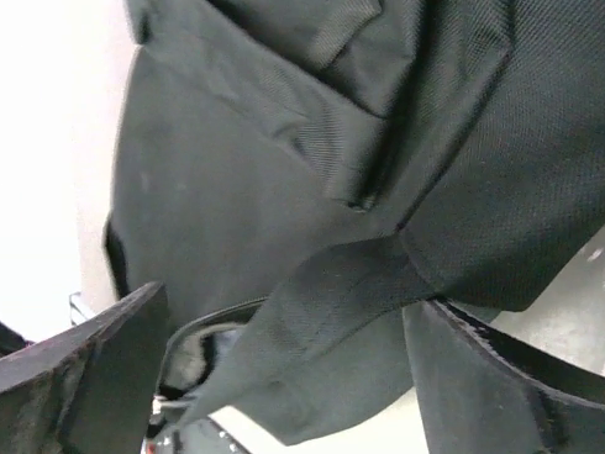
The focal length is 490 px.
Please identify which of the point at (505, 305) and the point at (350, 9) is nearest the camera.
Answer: the point at (505, 305)
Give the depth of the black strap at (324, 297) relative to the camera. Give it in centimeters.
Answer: roughly 14.9 cm
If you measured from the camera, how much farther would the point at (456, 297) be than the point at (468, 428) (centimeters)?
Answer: roughly 4.0 cm
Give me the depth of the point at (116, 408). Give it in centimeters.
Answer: roughly 10.3 cm
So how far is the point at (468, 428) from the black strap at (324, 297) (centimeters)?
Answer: roughly 6.2 cm
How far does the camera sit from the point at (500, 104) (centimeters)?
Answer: roughly 14.3 cm
